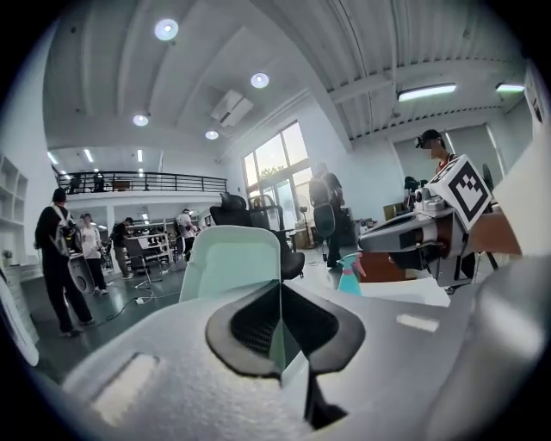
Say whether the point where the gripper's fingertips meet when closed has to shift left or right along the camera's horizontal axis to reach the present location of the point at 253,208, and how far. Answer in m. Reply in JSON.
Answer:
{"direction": "left", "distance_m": 0.276}

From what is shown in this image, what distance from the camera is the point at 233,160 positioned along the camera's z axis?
583.1 cm

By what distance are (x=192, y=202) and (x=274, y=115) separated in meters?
4.549

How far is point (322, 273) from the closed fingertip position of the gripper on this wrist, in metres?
1.888

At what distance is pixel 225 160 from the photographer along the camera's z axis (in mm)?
6077

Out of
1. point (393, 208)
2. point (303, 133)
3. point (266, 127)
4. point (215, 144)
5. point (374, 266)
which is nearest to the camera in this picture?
point (374, 266)

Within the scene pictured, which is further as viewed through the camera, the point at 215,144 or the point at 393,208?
the point at 215,144

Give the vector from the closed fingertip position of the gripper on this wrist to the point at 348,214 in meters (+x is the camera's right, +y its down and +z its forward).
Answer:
(1.644, -0.144, 2.701)

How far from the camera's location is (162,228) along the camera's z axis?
4.079 m

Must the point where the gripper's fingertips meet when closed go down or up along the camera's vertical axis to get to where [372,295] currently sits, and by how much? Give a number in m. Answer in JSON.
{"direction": "down", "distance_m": 0.234}

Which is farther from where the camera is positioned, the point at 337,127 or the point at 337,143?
the point at 337,143

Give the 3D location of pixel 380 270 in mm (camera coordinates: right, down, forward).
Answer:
(855, 438, 863)

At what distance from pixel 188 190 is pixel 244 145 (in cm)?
311.6

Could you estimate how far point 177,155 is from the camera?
14.558ft

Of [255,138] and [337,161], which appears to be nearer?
[337,161]

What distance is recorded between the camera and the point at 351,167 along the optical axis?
3.057m

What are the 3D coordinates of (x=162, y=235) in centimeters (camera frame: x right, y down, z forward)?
(-437.0, 67.4, 398.0)

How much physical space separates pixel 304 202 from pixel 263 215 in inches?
117.50

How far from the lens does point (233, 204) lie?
1160mm

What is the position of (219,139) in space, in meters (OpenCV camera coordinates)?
(-2.799, -3.817, 5.507)

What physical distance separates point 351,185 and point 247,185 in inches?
166.57

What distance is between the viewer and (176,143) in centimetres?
428.3

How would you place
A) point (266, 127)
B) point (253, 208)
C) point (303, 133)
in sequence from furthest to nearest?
point (266, 127), point (303, 133), point (253, 208)

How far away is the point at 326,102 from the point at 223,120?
3712mm

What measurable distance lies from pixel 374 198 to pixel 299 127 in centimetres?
323.5

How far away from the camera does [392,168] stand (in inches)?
97.23

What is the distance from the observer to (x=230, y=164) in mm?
5993
